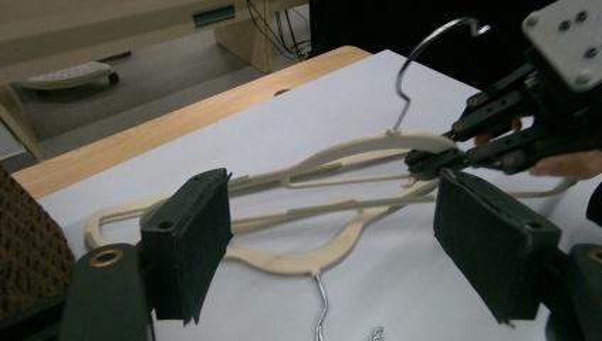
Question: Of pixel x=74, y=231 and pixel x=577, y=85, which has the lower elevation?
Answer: Pixel x=74, y=231

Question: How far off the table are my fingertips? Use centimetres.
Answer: 18.7 centimetres

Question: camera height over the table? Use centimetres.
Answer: 27.3 centimetres

